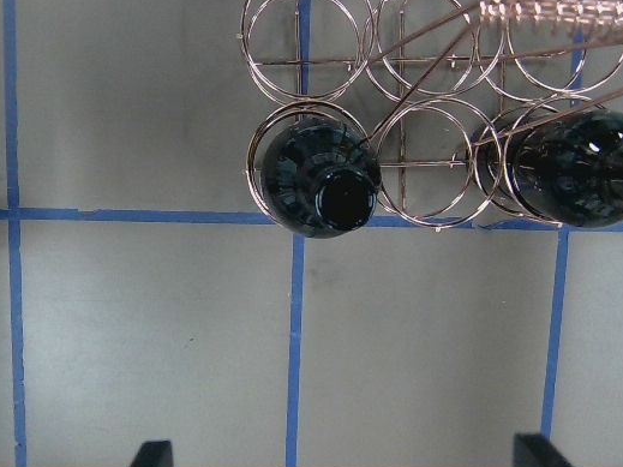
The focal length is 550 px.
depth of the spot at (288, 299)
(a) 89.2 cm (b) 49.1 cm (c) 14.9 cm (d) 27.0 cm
b
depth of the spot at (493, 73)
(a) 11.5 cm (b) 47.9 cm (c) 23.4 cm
b
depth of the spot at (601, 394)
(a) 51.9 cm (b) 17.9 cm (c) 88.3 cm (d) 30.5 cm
a
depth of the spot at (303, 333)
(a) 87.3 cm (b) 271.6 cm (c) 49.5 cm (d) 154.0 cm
c
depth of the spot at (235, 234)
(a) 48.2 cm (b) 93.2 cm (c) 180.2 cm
a
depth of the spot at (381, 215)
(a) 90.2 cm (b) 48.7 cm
b
